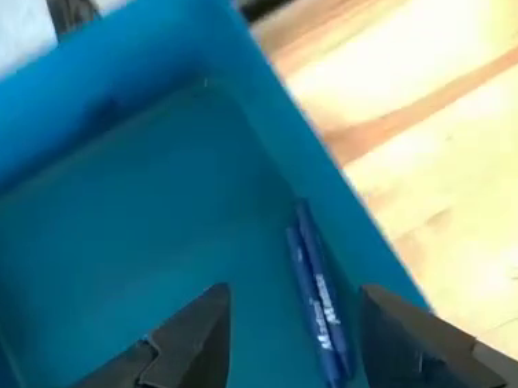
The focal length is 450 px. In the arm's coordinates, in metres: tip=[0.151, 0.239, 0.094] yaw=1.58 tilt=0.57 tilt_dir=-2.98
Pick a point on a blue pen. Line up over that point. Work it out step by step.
Blue pen: pixel (311, 306)
Going straight down, the gripper lands at: (305, 314)
Offset right in the picture ≈ 0.002 m
Offset up in the picture ≈ 0.004 m
Picture right, in the arm's axes = (cos(yaw), sin(yaw)) = (cos(1.58), sin(1.58)) = (-0.009, 1.000)
Picture up, in the arm's axes = (-sin(yaw), cos(yaw)) = (-1.000, -0.009)
Move = offset right × picture right + offset up × picture up = 0.002 × (-0.009, 1.000) + 0.004 × (-1.000, -0.009) = (-0.004, 0.002) m
Target = tip + move = (0.151, 0.239) + (-0.004, 0.002) = (0.147, 0.241) m
Length of the move = √((-0.004)² + 0.002²) = 0.004 m
Lined up before moving (within 0.02 m)? 0.004 < 0.02, so yes
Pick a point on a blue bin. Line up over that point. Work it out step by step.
Blue bin: pixel (88, 196)
Going straight down, the gripper lands at: (305, 314)
Offset right in the picture ≈ -0.112 m
Offset up in the picture ≈ 0.062 m
Picture right, in the arm's axes = (cos(yaw), sin(yaw)) = (cos(1.58), sin(1.58)) = (-0.009, 1.000)
Picture up, in the arm's axes = (-sin(yaw), cos(yaw)) = (-1.000, -0.009)
Move = offset right × picture right + offset up × picture up = -0.112 × (-0.009, 1.000) + 0.062 × (-1.000, -0.009) = (-0.061, -0.113) m
Target = tip + move = (0.151, 0.239) + (-0.061, -0.113) = (0.090, 0.126) m
Length of the move = √((-0.061)² + (-0.113)²) = 0.128 m
Lined up before moving (within 0.02 m)? 0.128 ≥ 0.02, so no
